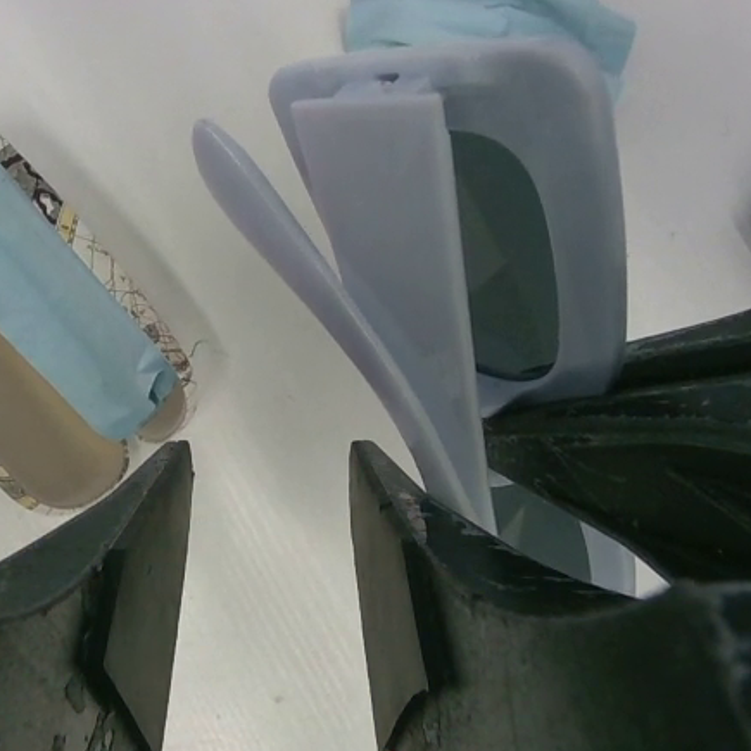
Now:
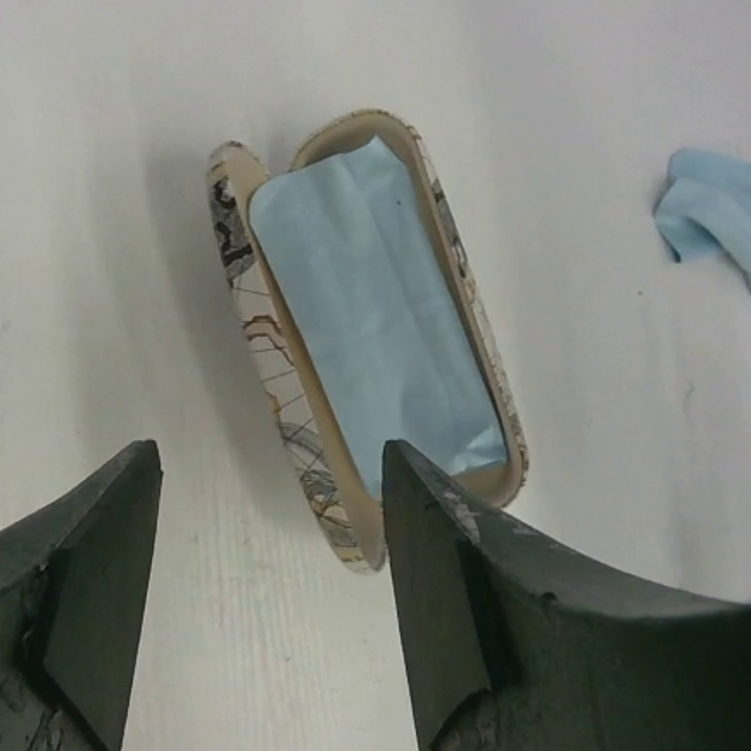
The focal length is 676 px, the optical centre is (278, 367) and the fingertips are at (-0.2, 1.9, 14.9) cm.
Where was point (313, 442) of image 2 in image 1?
out of view
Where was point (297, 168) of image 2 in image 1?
out of view
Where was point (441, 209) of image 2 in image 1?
[13, 174]
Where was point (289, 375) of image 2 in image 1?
out of view
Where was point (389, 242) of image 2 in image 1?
[17, 216]
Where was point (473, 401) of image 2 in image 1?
[127, 327]
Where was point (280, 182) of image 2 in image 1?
out of view
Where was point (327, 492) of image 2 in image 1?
out of view
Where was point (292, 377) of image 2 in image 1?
out of view
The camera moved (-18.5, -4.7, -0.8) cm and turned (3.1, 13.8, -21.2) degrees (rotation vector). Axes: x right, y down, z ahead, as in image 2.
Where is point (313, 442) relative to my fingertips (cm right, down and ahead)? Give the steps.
Same point in image 1: out of view, so can't triangulate
Estimated depth ≈ 21.9 cm
Right of the camera = (x − centre x) × depth ÷ focal length = (313 − 278) × 21.9 ÷ 676 = 1.1 cm
Down from the camera = (y − centre y) × depth ÷ focal length = (442 − 367) × 21.9 ÷ 676 = 2.4 cm
Offset = (right, down, depth) − fingertips = (1.1, 2.4, 21.9) − (-0.2, 1.9, 14.9) = (1.3, 0.5, 7.0) cm
Between the fingers? no
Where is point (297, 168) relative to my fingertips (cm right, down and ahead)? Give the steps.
Same point in image 1: out of view, so can't triangulate
Estimated depth ≈ 26.6 cm
Right of the camera = (x − centre x) × depth ÷ focal length = (297 − 278) × 26.6 ÷ 676 = 0.7 cm
Down from the camera = (y − centre y) × depth ÷ focal length = (168 − 367) × 26.6 ÷ 676 = -7.8 cm
Offset = (right, down, depth) − fingertips = (0.7, -7.8, 26.6) − (-0.2, 1.9, 14.9) = (0.9, -9.7, 11.7) cm
Between the fingers? no
